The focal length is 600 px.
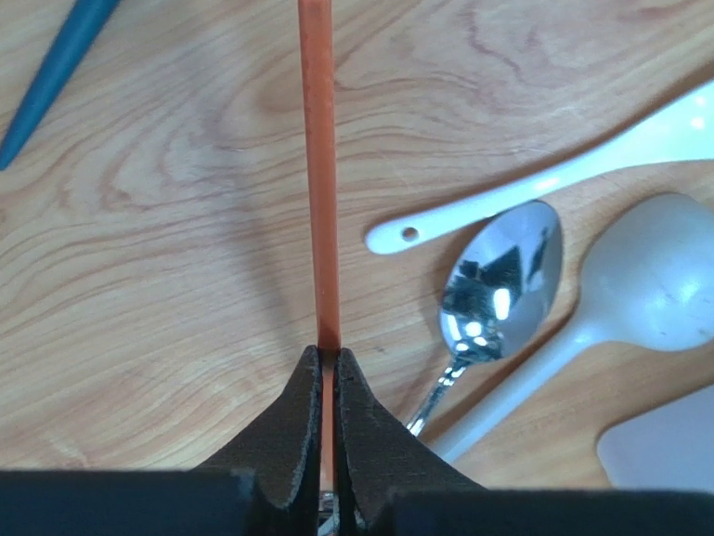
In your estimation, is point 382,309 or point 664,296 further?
point 382,309

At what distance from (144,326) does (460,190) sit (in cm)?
11.2

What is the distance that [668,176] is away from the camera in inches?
7.45

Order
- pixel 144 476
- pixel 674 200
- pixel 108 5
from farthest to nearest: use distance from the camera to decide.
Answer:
1. pixel 674 200
2. pixel 108 5
3. pixel 144 476

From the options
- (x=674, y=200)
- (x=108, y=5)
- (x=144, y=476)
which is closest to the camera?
(x=144, y=476)

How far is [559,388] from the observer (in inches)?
8.65

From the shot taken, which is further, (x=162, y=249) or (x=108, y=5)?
(x=162, y=249)

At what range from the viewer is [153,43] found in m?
0.163

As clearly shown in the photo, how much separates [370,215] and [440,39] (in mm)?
54

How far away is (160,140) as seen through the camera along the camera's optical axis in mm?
174

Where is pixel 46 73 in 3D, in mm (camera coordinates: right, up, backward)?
(-85, 53, -162)

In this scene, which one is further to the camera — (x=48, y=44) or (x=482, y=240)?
(x=482, y=240)

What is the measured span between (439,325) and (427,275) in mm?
17

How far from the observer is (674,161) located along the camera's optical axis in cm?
18.2

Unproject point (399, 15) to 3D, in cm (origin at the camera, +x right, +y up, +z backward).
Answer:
(1.1, 6.8, -16.5)

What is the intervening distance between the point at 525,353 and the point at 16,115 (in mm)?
177

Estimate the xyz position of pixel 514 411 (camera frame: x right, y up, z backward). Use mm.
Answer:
(58, -53, -223)

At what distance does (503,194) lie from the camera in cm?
18.3

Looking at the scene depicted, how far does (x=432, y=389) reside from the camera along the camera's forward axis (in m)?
0.215

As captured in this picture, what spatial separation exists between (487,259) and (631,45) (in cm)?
7.2

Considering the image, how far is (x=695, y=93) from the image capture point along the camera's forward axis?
172 mm

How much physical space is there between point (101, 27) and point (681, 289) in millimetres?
175

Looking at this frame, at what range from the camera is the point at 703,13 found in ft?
0.559
